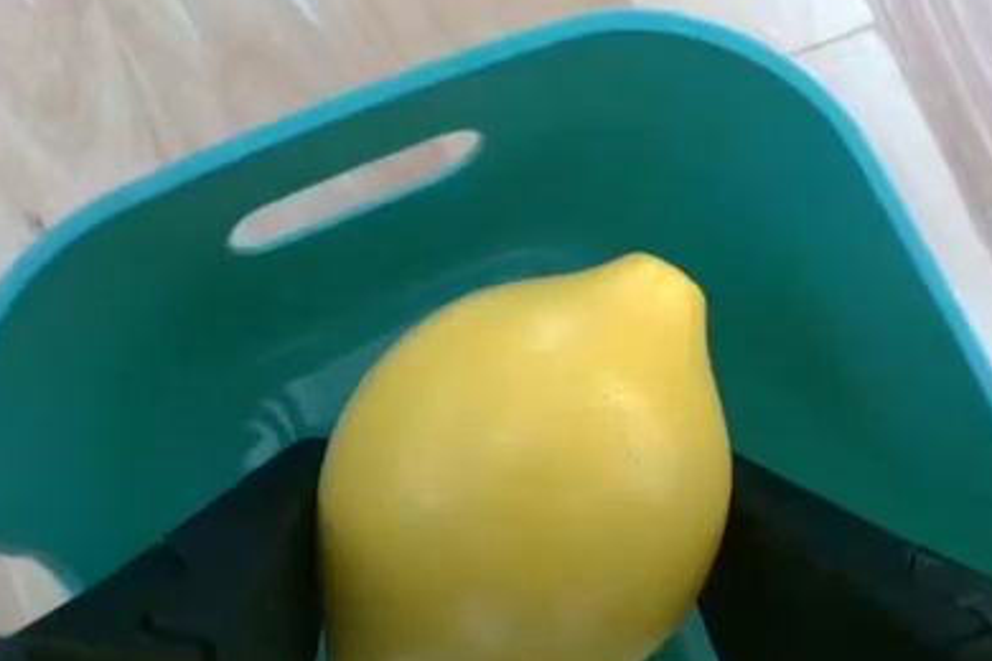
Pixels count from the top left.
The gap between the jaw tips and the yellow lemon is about 1.3 inches.
